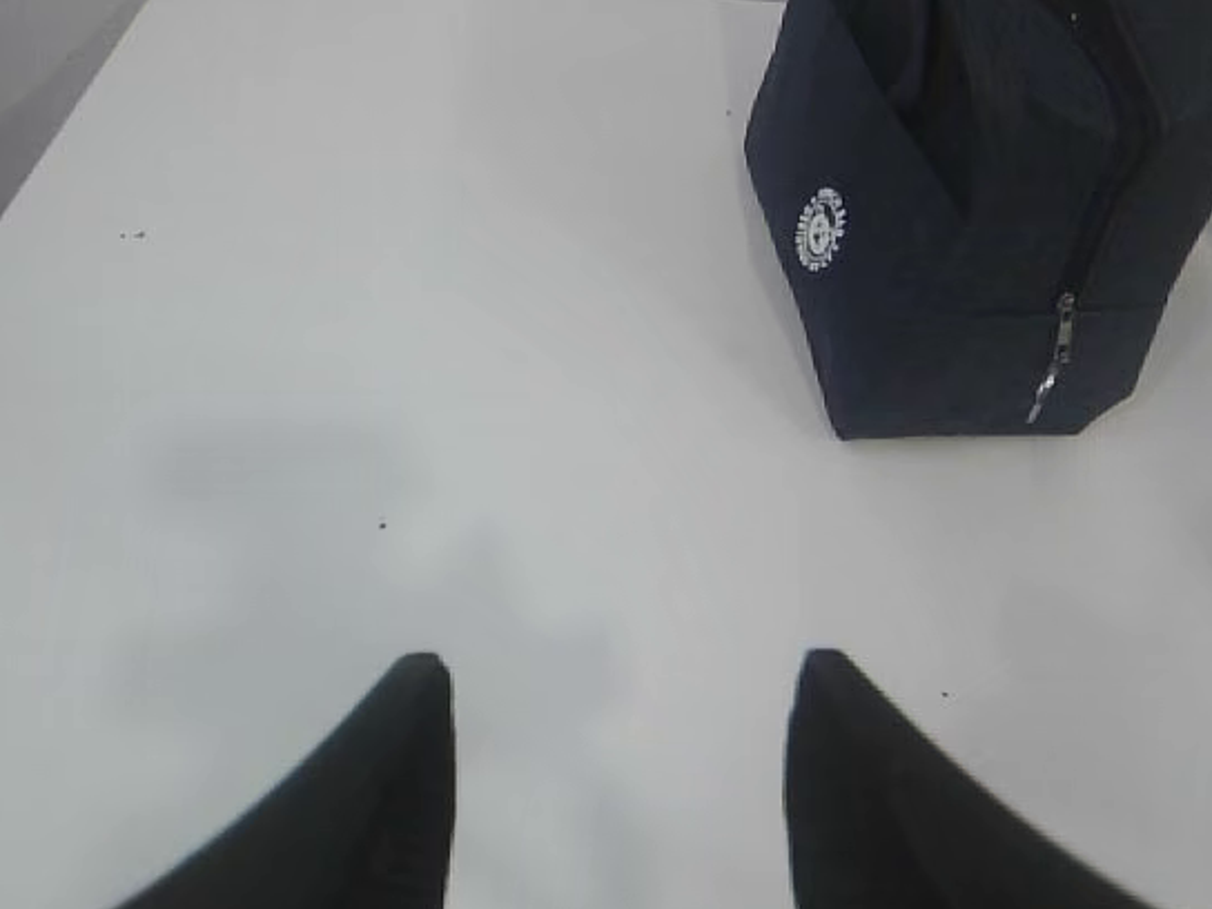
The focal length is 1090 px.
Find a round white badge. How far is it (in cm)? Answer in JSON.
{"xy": [827, 219], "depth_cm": 42.2}
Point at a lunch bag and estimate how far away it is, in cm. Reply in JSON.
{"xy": [994, 137], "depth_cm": 33.0}
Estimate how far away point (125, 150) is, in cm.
50.9
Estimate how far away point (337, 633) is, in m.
0.358
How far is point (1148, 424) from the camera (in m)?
0.439
